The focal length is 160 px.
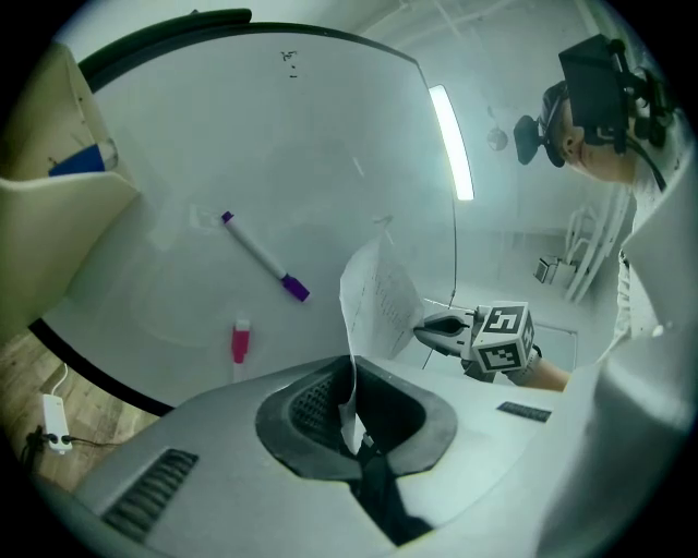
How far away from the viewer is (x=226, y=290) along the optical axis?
122 mm

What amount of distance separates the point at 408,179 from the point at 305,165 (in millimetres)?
254

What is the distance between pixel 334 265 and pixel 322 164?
0.399 feet

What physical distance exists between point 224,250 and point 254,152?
3.57 inches

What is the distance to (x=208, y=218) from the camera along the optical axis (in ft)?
0.33

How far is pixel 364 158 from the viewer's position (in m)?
0.21

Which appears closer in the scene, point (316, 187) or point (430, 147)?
point (316, 187)

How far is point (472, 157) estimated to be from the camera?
144.3 cm

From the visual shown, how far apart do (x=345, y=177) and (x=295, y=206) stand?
0.09m

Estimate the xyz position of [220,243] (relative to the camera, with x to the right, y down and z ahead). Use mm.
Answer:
(-103, -28, 113)

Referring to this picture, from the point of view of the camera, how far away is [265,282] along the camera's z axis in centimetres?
14.7

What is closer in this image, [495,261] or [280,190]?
[280,190]

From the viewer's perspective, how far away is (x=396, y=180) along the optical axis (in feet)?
0.91

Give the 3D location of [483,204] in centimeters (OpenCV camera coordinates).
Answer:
(185.2, -101.1, 176.8)

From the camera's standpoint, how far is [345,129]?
173 mm

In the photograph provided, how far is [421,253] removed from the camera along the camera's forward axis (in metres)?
0.42

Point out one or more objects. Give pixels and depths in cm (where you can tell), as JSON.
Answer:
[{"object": "strip light", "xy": [449, 143]}, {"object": "purple-capped marker", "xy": [263, 257], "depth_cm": 14.0}]

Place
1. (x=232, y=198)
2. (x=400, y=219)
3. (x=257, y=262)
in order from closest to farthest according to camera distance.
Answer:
1. (x=232, y=198)
2. (x=257, y=262)
3. (x=400, y=219)
